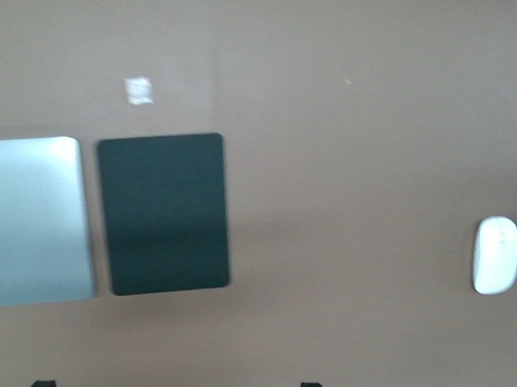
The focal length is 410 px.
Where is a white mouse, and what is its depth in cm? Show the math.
Location: (497, 238)
Endpoints: (495, 292), (498, 216)
Apparent size = √((498 − 495)² + (292 − 216)²) = 76 px
Physical size ≈ 11.4 cm
Depth = focal length × physical size ÷ apparent size = 410 × 11.4 ÷ 76 = 61.5 cm
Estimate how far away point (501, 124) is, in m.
0.55
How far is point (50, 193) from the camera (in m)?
0.51
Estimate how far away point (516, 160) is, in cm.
56.6
